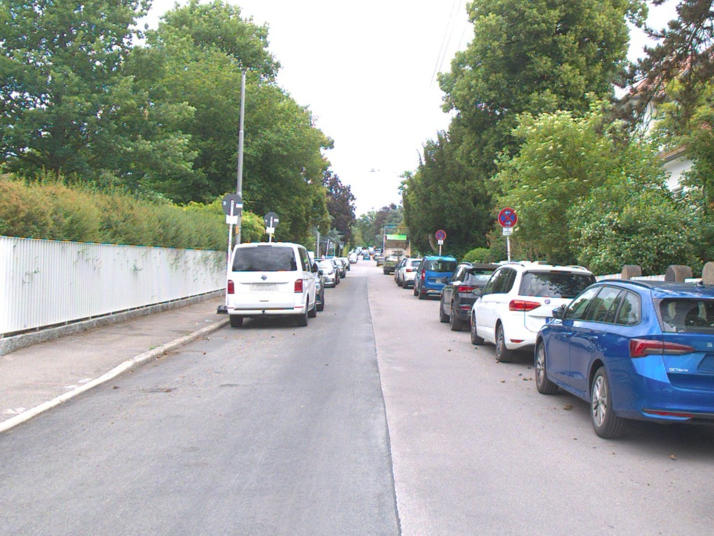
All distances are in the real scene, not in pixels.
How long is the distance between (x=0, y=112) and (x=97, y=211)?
44.7 feet

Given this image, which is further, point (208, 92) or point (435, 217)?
point (435, 217)

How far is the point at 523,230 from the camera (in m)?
24.1

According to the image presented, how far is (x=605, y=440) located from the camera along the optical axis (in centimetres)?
743

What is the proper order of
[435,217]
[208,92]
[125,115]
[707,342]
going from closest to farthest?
1. [707,342]
2. [125,115]
3. [208,92]
4. [435,217]

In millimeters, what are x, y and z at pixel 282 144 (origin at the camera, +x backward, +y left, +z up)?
(-36175, 3352, 5305)

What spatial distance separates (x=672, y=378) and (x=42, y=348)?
10.1 m

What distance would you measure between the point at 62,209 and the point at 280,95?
31.8m

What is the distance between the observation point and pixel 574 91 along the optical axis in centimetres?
4030

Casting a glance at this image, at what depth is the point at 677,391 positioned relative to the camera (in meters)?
6.63

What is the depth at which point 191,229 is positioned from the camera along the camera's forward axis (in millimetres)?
25328

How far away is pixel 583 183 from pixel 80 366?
1579 centimetres

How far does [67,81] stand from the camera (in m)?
26.0

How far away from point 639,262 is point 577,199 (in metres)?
2.96

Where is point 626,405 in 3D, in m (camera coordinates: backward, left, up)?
(-7.03, -2.41, -1.18)

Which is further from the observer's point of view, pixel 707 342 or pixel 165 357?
pixel 165 357

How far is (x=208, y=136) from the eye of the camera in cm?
3766

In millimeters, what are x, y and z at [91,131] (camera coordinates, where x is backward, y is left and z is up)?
(-24752, 8068, 3955)

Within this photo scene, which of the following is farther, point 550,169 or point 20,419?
point 550,169

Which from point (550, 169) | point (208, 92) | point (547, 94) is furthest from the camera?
point (547, 94)

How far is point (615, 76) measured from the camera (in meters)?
15.0

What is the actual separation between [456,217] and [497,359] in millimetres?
44021

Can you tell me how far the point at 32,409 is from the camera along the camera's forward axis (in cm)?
877
